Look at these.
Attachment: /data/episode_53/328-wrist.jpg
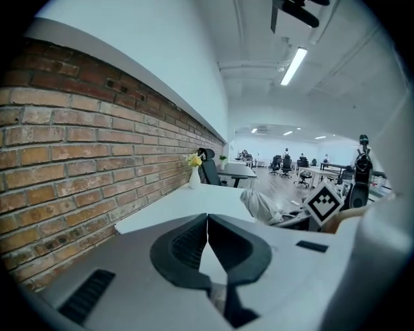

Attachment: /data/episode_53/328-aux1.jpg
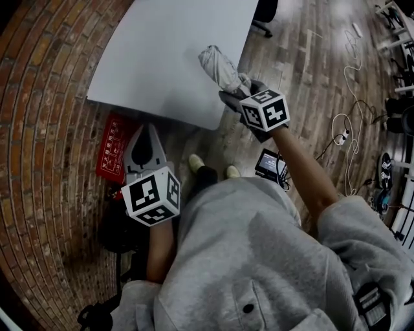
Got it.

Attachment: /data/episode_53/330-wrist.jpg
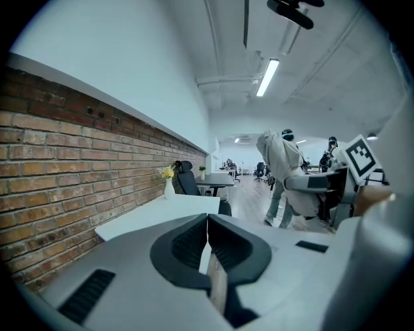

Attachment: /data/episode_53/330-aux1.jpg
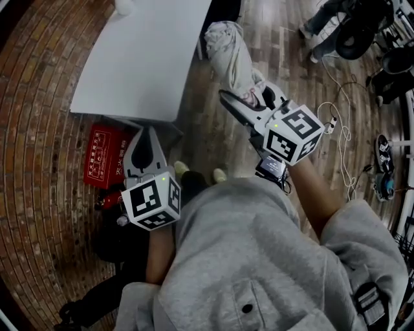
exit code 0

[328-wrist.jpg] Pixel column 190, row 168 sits 105.6 centimeters from the camera.
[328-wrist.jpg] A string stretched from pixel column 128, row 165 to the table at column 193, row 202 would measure 44.2 centimeters.
